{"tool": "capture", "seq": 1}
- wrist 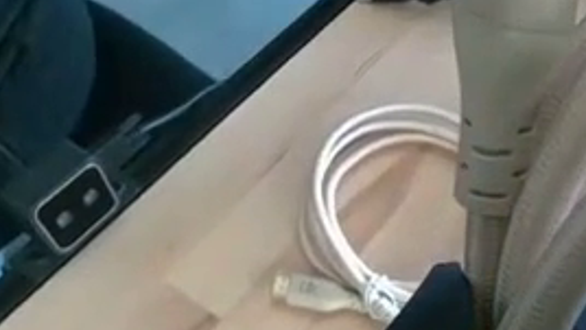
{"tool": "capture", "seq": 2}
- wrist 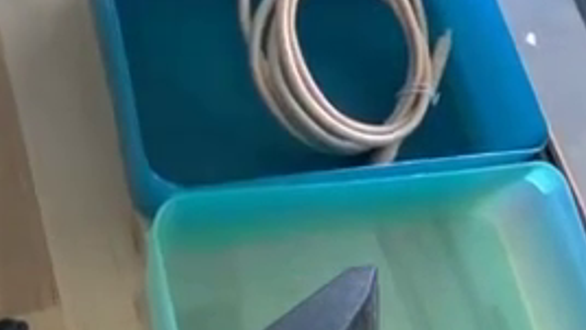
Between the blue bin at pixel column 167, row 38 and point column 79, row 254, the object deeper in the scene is the blue bin at pixel column 167, row 38.
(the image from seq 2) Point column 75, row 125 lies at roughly 41 cm from the camera.
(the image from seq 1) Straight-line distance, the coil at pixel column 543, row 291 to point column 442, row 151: 40 cm.
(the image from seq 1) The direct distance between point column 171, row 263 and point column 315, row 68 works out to 17 cm.
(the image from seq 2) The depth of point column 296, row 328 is 8 cm.
